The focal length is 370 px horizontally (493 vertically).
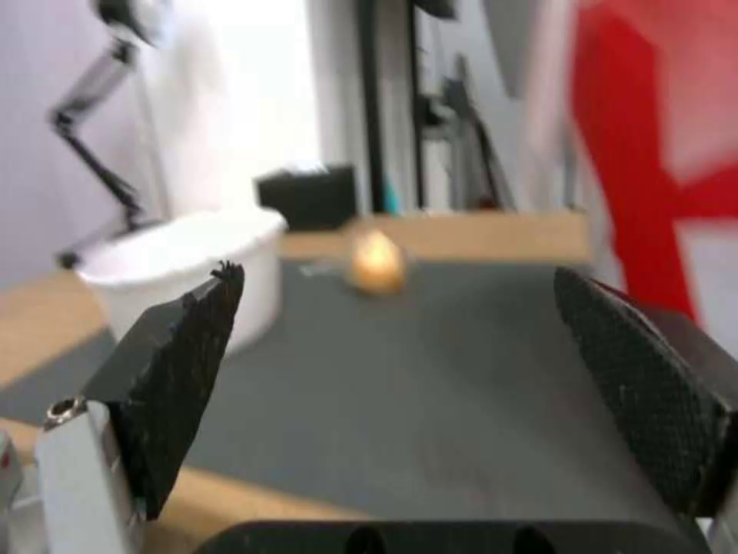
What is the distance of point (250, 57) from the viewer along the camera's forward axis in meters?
0.900

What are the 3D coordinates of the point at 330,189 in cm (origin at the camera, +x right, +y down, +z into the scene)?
(-8.4, -13.3, 78.1)

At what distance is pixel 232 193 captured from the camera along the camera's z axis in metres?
1.012

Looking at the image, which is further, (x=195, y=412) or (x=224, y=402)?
(x=224, y=402)

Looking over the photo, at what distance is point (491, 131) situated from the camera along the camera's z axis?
2779mm

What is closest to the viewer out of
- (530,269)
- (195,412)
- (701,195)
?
(195,412)

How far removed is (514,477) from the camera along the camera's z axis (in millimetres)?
266

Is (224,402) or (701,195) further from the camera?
(224,402)

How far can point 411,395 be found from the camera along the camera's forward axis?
13.71 inches

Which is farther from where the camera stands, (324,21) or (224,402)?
(324,21)

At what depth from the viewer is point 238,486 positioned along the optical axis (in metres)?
0.295

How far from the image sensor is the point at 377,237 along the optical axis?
1.687ft

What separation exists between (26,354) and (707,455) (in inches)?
28.40

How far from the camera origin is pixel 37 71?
1.097 metres

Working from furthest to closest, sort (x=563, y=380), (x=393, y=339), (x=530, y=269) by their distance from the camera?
(x=530, y=269)
(x=393, y=339)
(x=563, y=380)

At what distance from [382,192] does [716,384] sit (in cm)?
97.7

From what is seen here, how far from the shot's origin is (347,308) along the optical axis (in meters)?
0.499

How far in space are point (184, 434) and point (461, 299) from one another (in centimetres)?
42.1

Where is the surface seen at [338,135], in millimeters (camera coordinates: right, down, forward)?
(-86, -276, 988)

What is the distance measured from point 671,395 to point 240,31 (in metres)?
1.008

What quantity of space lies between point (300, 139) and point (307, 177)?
14.8 centimetres

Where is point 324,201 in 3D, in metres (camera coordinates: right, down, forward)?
(-0.098, -0.115, 0.793)

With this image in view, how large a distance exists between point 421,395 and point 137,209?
0.883m
